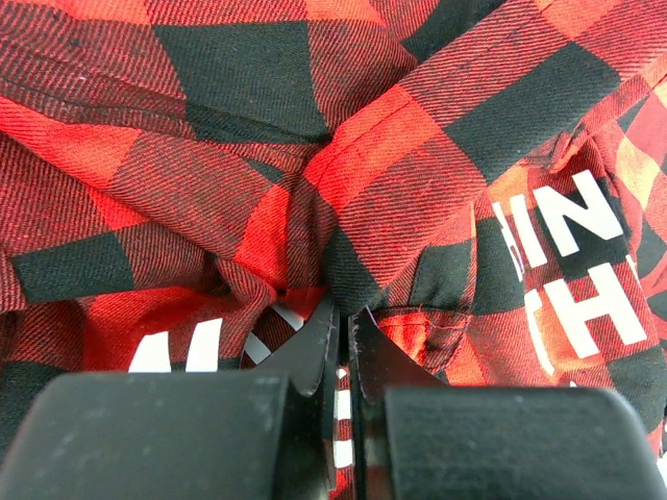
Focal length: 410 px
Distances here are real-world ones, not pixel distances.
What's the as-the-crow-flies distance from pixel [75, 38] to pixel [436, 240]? 0.115 m.
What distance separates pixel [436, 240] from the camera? 0.141 m.
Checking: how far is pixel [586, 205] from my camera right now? 0.189 m.
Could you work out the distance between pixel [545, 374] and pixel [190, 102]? 0.175 m.
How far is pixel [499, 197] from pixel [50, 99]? 0.172 m.
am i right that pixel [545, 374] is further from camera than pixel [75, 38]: Yes.
